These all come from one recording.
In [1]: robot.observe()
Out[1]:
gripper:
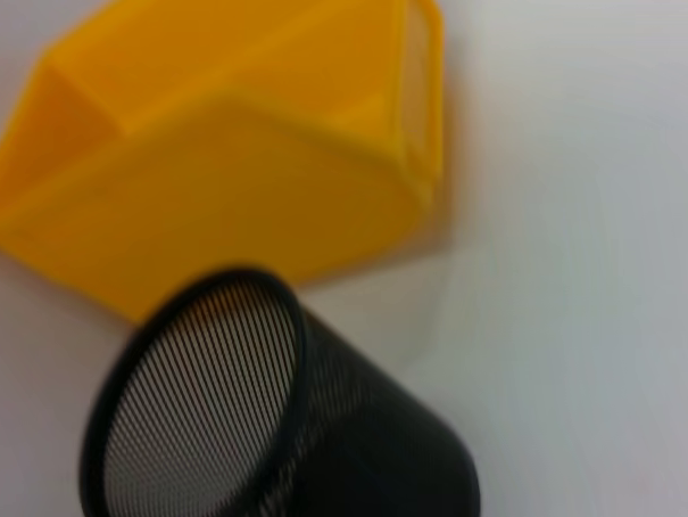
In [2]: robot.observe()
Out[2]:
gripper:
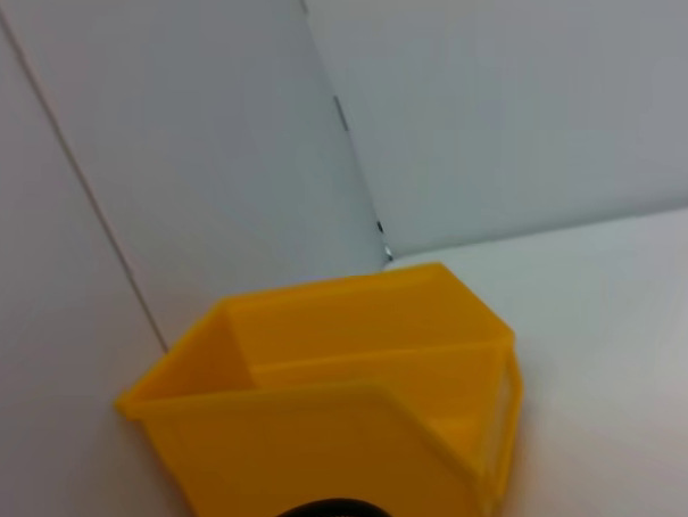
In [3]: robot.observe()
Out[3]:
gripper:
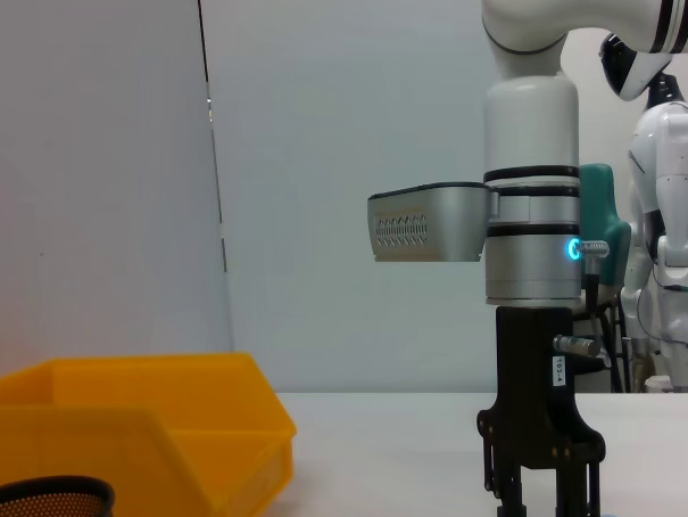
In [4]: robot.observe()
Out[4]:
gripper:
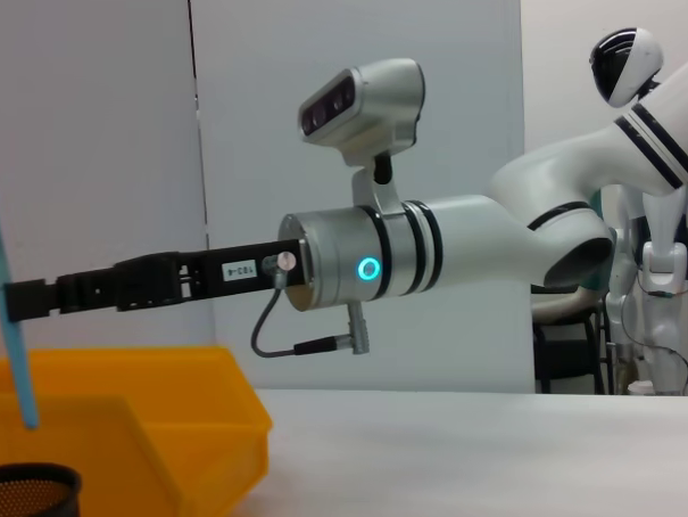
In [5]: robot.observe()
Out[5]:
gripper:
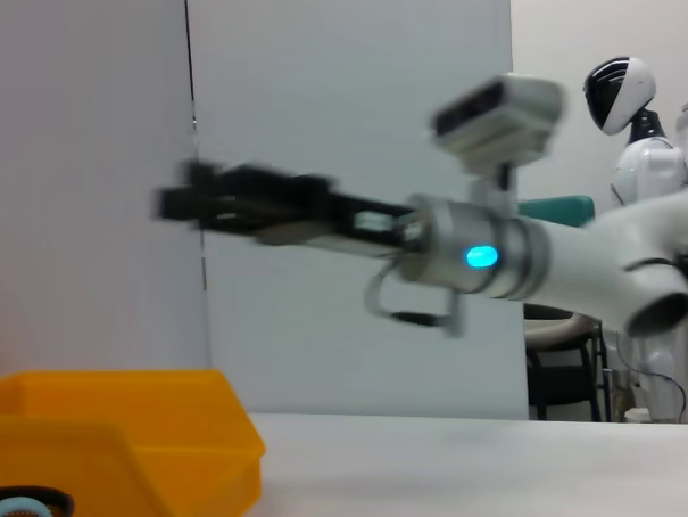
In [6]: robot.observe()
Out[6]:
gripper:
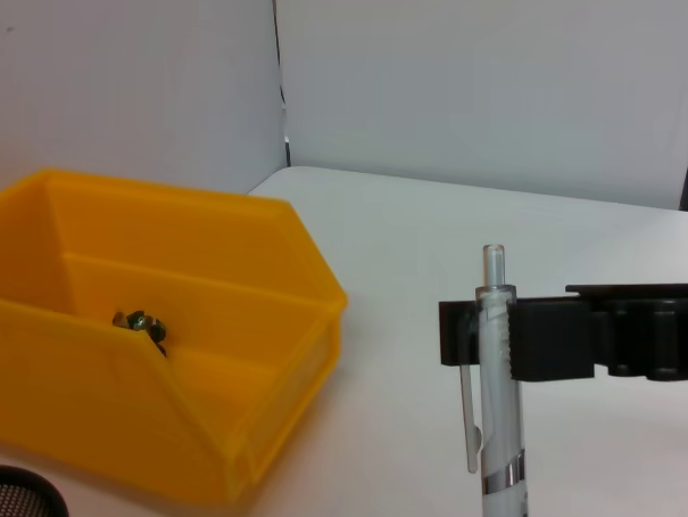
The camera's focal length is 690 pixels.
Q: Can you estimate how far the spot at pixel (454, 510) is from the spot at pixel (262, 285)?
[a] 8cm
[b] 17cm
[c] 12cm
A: b
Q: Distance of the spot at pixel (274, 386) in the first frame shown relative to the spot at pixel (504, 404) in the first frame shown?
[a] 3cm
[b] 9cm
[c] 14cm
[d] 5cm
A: b
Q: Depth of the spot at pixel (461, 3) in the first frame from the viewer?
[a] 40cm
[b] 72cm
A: a
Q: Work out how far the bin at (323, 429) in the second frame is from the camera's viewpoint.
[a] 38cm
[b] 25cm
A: a
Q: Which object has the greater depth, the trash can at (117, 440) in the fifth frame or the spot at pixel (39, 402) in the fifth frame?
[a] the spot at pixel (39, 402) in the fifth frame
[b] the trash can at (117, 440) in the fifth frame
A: a
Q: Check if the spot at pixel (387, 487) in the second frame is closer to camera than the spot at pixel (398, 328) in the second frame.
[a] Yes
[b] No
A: a
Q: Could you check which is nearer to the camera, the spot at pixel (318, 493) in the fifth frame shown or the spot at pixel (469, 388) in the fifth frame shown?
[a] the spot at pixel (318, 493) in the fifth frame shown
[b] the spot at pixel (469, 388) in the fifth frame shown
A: a
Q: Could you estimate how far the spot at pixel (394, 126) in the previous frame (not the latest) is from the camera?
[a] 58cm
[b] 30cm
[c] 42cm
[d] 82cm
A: d
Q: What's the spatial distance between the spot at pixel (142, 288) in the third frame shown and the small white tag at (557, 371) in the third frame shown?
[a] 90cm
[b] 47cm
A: b
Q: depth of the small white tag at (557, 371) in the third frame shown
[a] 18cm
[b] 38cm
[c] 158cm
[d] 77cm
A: b
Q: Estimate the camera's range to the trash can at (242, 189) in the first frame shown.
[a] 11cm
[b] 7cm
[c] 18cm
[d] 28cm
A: d
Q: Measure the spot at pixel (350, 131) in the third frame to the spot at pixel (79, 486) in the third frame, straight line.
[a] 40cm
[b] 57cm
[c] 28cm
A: b
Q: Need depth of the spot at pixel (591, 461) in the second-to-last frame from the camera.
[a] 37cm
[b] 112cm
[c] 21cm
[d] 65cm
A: d
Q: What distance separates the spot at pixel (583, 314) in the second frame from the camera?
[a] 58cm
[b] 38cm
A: a
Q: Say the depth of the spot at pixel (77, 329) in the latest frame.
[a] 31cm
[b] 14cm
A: a
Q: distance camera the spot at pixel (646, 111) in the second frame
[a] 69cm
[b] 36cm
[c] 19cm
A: a
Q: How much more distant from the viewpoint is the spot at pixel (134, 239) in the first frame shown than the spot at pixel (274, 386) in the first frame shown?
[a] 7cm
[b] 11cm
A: b
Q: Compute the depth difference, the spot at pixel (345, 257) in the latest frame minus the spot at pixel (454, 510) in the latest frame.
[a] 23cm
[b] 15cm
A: a
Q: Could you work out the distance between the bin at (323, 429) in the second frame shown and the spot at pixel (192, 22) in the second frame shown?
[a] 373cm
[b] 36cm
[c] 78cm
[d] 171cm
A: b
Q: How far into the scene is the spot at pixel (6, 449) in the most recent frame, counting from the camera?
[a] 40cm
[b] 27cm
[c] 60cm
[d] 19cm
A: a
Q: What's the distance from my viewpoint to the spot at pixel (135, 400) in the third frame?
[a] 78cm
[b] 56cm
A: b
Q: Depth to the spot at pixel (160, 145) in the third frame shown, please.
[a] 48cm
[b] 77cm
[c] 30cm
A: b
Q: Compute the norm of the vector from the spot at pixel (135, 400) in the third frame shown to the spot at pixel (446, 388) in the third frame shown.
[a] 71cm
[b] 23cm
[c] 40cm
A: c
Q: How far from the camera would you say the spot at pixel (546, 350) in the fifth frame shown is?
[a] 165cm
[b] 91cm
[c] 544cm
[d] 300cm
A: a
